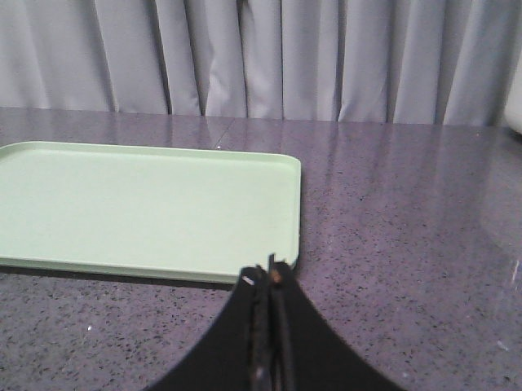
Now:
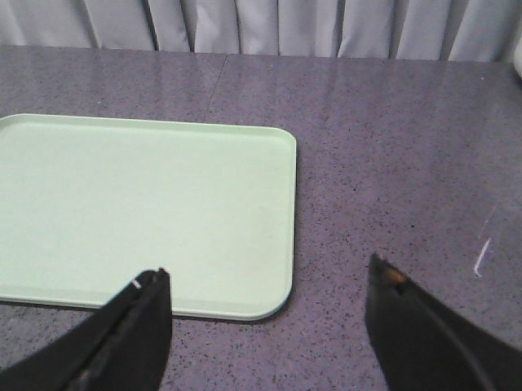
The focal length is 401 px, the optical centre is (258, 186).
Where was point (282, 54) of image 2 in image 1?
[286, 118]
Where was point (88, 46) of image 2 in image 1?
[106, 109]
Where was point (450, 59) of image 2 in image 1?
[445, 124]
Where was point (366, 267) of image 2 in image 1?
[378, 253]
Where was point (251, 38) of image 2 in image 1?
[258, 103]
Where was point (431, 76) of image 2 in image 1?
[428, 133]
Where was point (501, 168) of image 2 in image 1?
[508, 188]
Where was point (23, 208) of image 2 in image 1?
[20, 202]
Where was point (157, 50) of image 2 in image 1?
[170, 114]
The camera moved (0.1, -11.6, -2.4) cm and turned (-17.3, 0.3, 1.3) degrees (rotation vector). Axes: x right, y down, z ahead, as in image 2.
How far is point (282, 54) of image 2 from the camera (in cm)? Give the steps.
Same point in image 1: (286, 118)
Lens distortion: small
Corrected for the turn = (286, 118) rotated by (17.3, -0.3, -1.3) degrees = (284, -18)
Parallax in y = -18 − 54 = -72 px
Pixels from centre = -18 − 186 = -204 px
Depth = (focal length × move down − pixels from centre × move ahead) ÷ parallax = (401 × (-11.6) − (-204) × (-2.4)) ÷ (-72) = (-4651.6 − 489.6) ÷ (-72) = -5141.2 ÷ (-72) = 71.4 cm
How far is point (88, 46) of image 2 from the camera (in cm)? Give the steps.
Same point in image 1: (106, 109)
Lens distortion: small
Corrected for the turn = (106, 109) rotated by (17.3, -0.3, -1.3) degrees = (83, -25)
Parallax in y = -25 − 46 = -71 px
Pixels from centre = -25 − 186 = -211 px
Depth = (focal length × move down − pixels from centre × move ahead) ÷ parallax = (401 × (-11.6) − (-211) × (-2.4)) ÷ (-71) = (-4651.6 − 506.4) ÷ (-71) = -5158 ÷ (-71) = 72.6 cm
